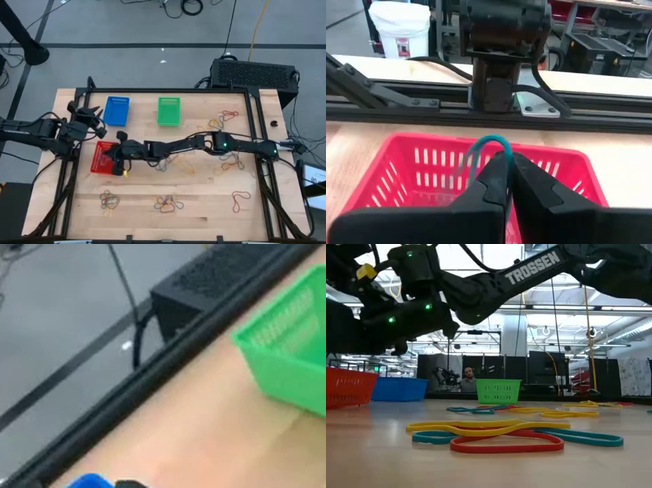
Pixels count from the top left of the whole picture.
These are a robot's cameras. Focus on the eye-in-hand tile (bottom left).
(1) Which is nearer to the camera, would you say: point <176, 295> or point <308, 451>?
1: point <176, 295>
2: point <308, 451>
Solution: 2: point <308, 451>
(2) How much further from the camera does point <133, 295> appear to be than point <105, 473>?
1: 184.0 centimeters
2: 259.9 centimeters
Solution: 1: 184.0 centimeters
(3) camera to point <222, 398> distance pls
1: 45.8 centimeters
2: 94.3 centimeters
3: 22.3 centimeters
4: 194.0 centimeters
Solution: 1: 45.8 centimeters
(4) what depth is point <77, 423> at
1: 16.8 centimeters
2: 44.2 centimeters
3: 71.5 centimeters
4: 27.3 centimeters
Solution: 2: 44.2 centimeters
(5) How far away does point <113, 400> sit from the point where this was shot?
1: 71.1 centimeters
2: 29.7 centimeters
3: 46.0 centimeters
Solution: 3: 46.0 centimeters
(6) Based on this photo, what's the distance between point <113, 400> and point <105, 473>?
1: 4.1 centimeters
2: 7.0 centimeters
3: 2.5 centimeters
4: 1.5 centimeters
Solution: 2: 7.0 centimeters
